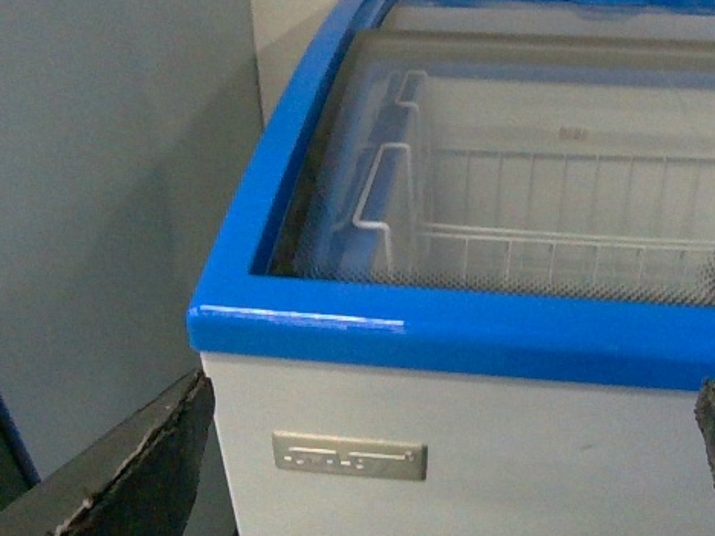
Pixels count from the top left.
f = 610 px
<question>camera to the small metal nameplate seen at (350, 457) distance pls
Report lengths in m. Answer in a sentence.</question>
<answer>The depth is 0.281m.</answer>
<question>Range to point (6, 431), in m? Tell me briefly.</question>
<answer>Roughly 0.431m from the viewpoint.</answer>
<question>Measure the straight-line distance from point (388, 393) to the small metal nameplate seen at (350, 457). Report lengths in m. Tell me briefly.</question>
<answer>0.045m or so.</answer>
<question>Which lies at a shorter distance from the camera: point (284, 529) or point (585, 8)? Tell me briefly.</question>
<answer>Closer: point (284, 529)</answer>
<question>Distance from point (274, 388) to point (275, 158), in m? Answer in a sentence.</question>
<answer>My estimate is 0.120m.</answer>
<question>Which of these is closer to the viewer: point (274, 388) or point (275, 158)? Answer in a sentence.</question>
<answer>Point (274, 388) is in front.</answer>
